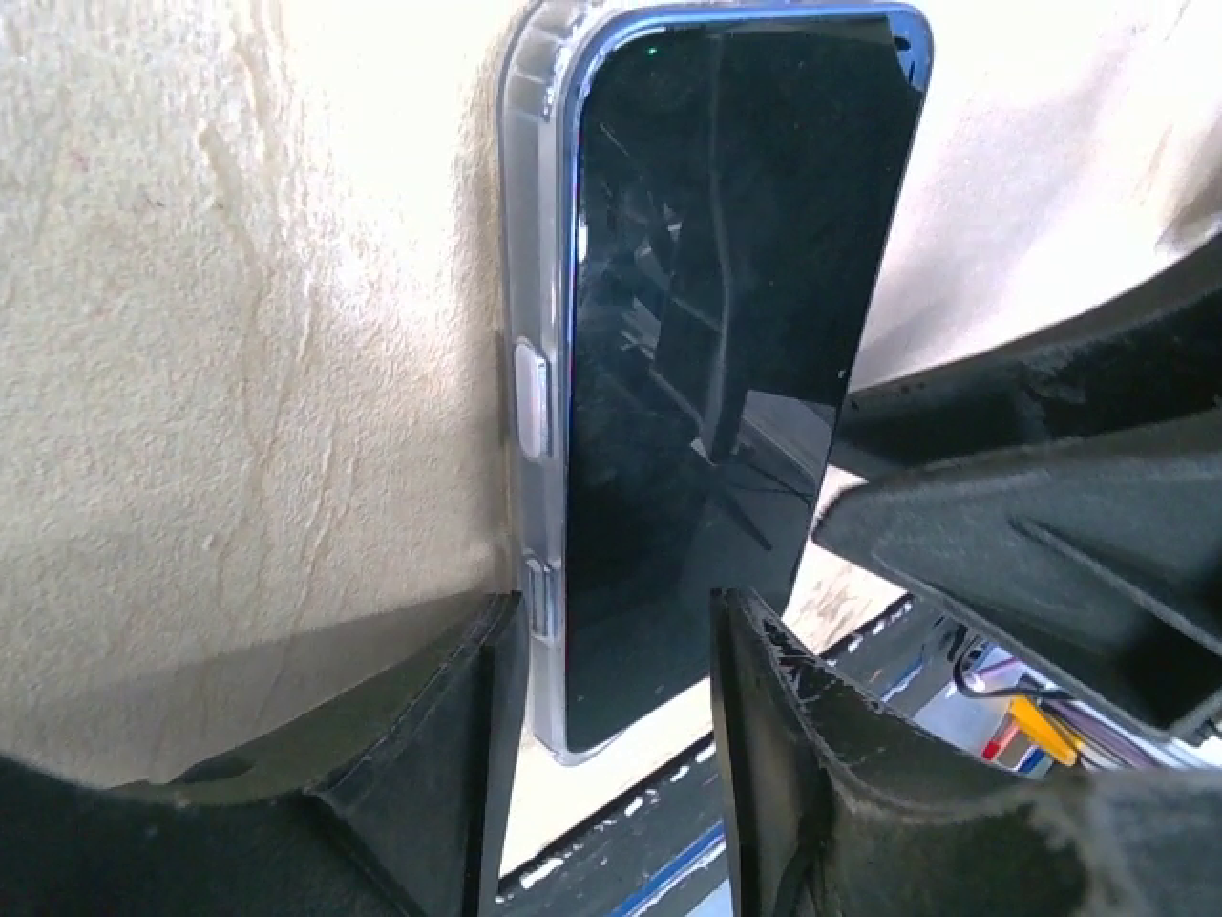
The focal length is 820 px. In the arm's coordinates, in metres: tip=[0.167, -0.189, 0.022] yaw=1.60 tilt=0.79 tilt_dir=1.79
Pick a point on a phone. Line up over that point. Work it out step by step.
Phone: at (711, 119)
Going straight down, the gripper lands at: (615, 599)
Offset right in the picture ≈ 0.017 m
Offset up in the picture ≈ 0.082 m
Picture right, in the arm's axes = (cos(yaw), sin(yaw)) = (cos(1.60), sin(1.60)) = (-0.029, 1.000)
Picture up, in the arm's axes = (-sin(yaw), cos(yaw)) = (-1.000, -0.029)
Move = offset right · picture right + offset up · picture up = 0.017 · (-0.029, 1.000) + 0.082 · (-1.000, -0.029) = (-0.082, 0.015) m
Goal = tip + move = (0.167, -0.189) + (-0.082, 0.015) = (0.085, -0.174) m
Distance to move = √((-0.082)² + 0.015²) = 0.083 m
Lined up to begin with (within 0.02 m)? 0.083 ≥ 0.02, so no
